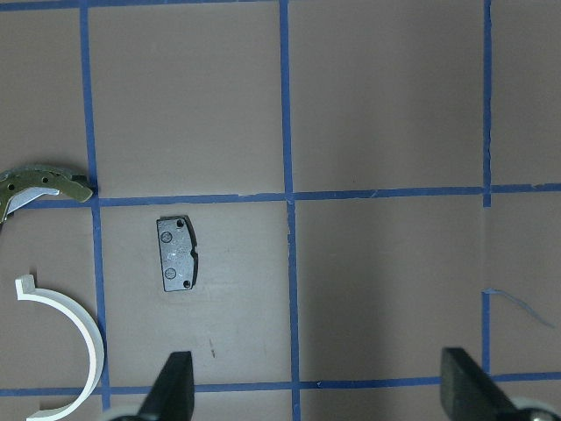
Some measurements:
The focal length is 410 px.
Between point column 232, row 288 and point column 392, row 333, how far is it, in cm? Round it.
roughly 21 centimetres
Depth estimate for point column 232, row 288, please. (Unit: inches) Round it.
roughly 20 inches
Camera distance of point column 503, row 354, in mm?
roughly 513 millimetres
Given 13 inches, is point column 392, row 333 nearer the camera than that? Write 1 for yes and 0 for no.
0
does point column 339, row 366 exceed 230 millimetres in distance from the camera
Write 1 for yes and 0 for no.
1
